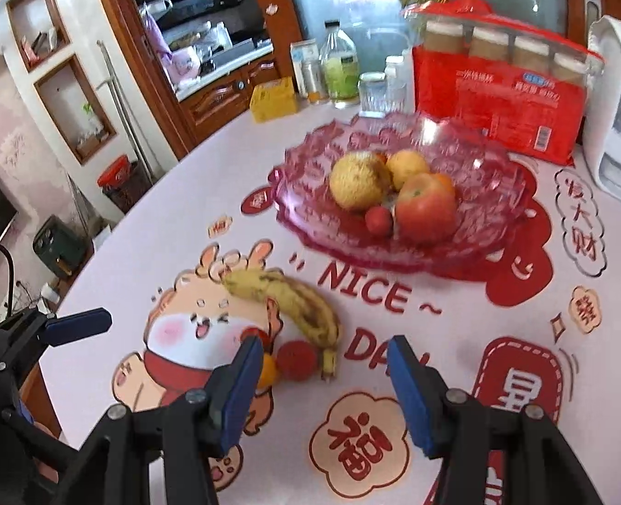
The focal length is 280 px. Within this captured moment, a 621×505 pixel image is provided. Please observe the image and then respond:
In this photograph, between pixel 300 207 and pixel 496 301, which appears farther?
pixel 300 207

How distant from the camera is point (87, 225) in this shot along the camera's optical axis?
122.3 cm

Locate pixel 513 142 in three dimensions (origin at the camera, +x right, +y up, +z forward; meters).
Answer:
(0.308, 0.175, 0.325)

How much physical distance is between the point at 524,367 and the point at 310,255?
0.241 meters

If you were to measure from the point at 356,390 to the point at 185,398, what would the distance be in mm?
165

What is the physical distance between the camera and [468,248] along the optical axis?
0.711ft

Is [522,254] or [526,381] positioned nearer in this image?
[526,381]

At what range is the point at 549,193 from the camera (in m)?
0.278

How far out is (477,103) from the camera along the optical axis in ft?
1.020

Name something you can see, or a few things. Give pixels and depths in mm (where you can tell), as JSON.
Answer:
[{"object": "apple", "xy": [426, 207], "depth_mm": 235}, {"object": "yellow box", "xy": [273, 99], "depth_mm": 536}, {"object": "red fruit", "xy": [297, 359], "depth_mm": 208}, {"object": "pink glass bowl", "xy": [485, 209]}, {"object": "yellow pear", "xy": [358, 180], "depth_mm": 276}, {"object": "spotted banana", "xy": [296, 303], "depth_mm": 232}]

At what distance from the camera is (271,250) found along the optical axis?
1.048ft

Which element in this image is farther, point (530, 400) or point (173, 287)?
point (173, 287)

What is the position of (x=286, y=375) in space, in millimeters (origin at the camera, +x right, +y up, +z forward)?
(-20, -98, 209)

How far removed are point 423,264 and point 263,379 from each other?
0.493 feet

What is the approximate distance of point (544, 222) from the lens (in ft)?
0.833

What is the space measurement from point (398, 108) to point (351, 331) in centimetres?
37.2

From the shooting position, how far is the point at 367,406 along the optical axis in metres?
0.193

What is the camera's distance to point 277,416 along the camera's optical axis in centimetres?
20.3
